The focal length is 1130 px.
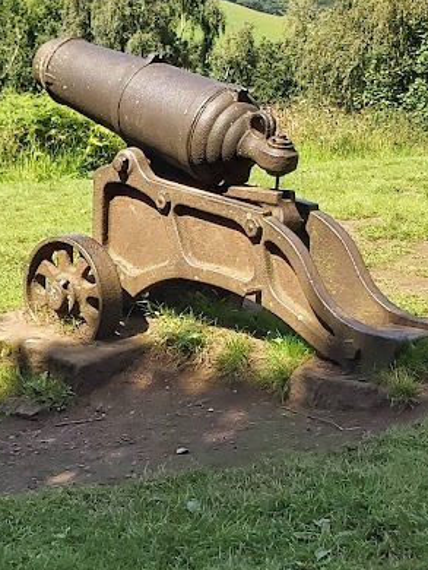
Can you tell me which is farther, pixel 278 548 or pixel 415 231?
pixel 415 231

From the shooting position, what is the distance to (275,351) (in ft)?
19.0

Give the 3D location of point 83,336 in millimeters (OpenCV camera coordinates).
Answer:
(-720, 287, 6256)

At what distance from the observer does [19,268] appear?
28.2 ft

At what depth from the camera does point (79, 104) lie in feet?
21.1

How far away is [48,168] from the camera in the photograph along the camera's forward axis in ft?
42.3

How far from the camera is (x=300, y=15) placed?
99.4 feet

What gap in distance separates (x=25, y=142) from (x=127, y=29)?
2366 centimetres

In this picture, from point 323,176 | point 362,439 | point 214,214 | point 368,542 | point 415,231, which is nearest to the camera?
point 368,542

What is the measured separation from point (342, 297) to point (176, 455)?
4.56 feet

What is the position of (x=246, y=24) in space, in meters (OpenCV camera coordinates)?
(1.27, -10.25, 44.27)

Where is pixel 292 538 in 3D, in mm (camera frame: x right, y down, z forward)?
(254, 819, 3692)

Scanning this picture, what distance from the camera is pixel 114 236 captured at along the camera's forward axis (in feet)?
20.9

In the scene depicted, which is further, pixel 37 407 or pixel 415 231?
pixel 415 231

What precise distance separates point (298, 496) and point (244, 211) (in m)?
1.91

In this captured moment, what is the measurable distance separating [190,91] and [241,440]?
1851 millimetres

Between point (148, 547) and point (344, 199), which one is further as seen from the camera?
point (344, 199)

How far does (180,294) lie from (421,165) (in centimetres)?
608

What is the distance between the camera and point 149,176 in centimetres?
603

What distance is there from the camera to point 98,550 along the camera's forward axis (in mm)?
3673

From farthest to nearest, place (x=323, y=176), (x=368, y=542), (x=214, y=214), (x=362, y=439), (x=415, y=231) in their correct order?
(x=323, y=176)
(x=415, y=231)
(x=214, y=214)
(x=362, y=439)
(x=368, y=542)

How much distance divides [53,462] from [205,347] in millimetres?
1232

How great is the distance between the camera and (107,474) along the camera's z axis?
4816 millimetres
